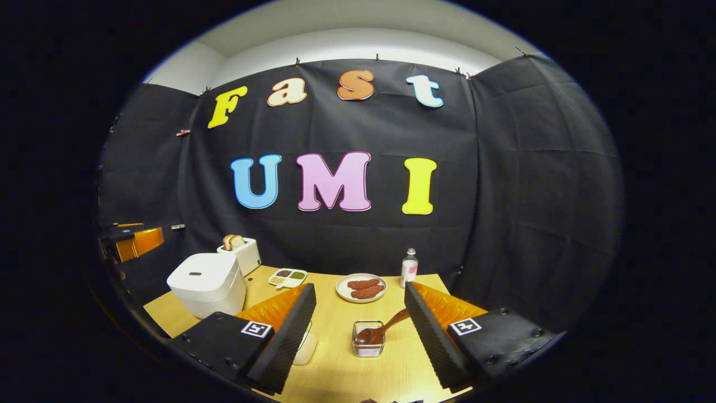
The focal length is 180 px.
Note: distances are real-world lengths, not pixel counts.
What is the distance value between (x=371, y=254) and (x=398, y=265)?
0.553 feet

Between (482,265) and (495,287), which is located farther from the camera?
(482,265)

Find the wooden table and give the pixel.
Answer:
[335, 324]

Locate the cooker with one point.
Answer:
[207,282]

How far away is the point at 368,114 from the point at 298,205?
626 millimetres

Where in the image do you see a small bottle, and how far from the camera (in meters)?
(409, 267), 0.631 meters

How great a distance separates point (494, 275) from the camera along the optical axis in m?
0.671

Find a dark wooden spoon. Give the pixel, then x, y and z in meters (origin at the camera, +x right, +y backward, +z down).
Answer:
[386,329], at (0.059, -0.301, 0.305)

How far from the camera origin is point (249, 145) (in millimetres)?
795

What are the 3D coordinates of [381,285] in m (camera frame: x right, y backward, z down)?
(0.090, -0.647, 0.361)

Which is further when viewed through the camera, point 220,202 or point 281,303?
point 220,202

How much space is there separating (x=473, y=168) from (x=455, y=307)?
1025 mm

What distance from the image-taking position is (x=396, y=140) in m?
0.828

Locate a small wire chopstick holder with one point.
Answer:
(368, 348)

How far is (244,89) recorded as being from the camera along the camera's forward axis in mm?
726

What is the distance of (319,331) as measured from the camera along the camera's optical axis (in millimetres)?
404

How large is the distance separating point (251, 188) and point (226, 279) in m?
0.598

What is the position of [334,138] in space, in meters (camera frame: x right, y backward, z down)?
(-0.120, -0.812, -0.366)

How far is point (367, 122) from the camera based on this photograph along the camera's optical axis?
81.3 centimetres

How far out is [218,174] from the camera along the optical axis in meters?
0.784

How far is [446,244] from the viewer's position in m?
0.899

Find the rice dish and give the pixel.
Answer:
[306,347]

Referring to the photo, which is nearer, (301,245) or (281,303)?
(281,303)
